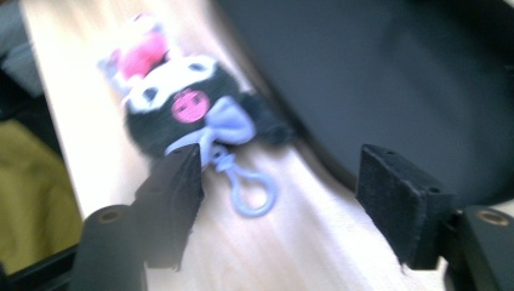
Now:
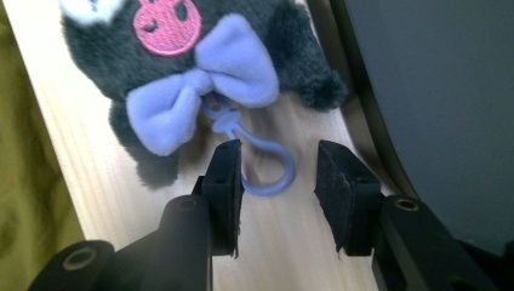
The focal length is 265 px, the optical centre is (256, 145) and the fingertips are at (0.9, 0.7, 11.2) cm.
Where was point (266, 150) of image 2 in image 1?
[252, 180]
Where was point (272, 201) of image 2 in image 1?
[262, 222]
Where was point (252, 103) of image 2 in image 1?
[240, 139]
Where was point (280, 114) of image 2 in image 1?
[257, 159]
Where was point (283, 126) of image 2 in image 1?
[260, 165]
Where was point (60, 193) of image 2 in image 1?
out of view
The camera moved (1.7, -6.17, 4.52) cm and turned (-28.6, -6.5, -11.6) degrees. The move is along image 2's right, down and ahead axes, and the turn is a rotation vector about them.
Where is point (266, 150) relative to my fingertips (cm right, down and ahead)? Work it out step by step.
Same point in image 1: (252, 180)
Lens distortion: small
Without the rotation = (252, 180) rotated by (28.6, 6.5, 11.6) degrees = (290, 45)
Parallax in y = 45 − 150 = -105 px
Pixels from centre = 45 − 145 = -100 px
Depth = (focal length × move down − pixels from centre × move ahead) ÷ parallax = (265 × (-6.17) − (-100) × 4.52) ÷ (-105) = (-1635.05 − (-452)) ÷ (-105) = -1183.05 ÷ (-105) = 11.3 cm
Right of the camera = (x − centre x) × depth ÷ focal length = (266 − 256) × 11.3 ÷ 265 = 0.4 cm
Down from the camera = (y − centre y) × depth ÷ focal length = (150 − 145) × 11.3 ÷ 265 = 0.2 cm
Offset = (right, down, depth) − fingertips = (0.4, 0.2, 11.3) − (0.9, 0.7, 11.2) = (-0.5, -0.5, 0.1) cm
Between the fingers? yes
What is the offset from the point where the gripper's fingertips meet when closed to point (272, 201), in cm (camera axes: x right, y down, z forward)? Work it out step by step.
Same point in image 1: (262, 222)
Lens distortion: small
Without the rotation = (262, 222) rotated by (28.6, 6.5, 11.6) degrees = (290, 90)
Parallax in y = 90 − 201 = -111 px
Pixels from centre = 90 − 145 = -55 px
Depth = (focal length × move down − pixels from centre × move ahead) ÷ parallax = (265 × (-6.17) − (-55) × 4.52) ÷ (-111) = (-1635.05 − (-248.6)) ÷ (-111) = -1386.45 ÷ (-111) = 12.5 cm
Right of the camera = (x − centre x) × depth ÷ focal length = (272 − 256) × 12.5 ÷ 265 = 0.8 cm
Down from the camera = (y − centre y) × depth ÷ focal length = (201 − 145) × 12.5 ÷ 265 = 2.6 cm
Offset = (right, down, depth) − fingertips = (0.8, 2.6, 12.5) − (0.9, 0.7, 11.2) = (-0.1, 1.9, 1.3) cm
Between the fingers? no
